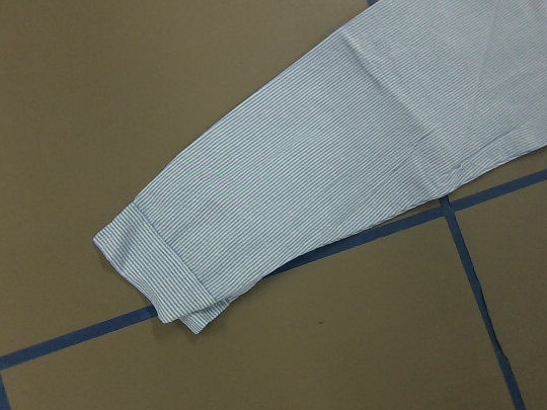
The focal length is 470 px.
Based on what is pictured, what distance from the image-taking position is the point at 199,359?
1.236 ft

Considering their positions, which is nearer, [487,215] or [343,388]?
[343,388]

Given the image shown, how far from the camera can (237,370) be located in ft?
1.248

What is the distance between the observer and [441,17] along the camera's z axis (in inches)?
18.01

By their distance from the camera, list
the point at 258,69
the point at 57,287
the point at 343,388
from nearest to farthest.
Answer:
the point at 57,287
the point at 343,388
the point at 258,69

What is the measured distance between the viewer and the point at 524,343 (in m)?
0.425

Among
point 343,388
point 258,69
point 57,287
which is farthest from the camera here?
point 258,69

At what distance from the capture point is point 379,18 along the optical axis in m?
0.446

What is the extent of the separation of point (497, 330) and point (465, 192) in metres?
0.127

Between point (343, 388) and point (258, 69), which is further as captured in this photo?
point (258, 69)

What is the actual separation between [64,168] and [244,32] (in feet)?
0.639

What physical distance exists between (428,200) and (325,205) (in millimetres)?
97

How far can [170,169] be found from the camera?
392mm

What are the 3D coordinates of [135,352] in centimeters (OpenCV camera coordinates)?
(-10.9, 11.7, 36.9)

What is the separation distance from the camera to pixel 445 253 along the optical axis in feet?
1.394

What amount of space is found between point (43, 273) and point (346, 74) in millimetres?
308

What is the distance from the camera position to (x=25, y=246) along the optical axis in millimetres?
367

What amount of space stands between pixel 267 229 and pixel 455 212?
17.6 cm

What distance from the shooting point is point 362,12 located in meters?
0.442

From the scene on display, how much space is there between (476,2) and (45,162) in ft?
1.404

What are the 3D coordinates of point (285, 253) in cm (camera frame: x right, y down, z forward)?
(1.0, 4.1, 39.1)

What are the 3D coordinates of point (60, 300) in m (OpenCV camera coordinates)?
(-0.167, 0.075, 0.366)

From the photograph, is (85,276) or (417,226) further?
(417,226)
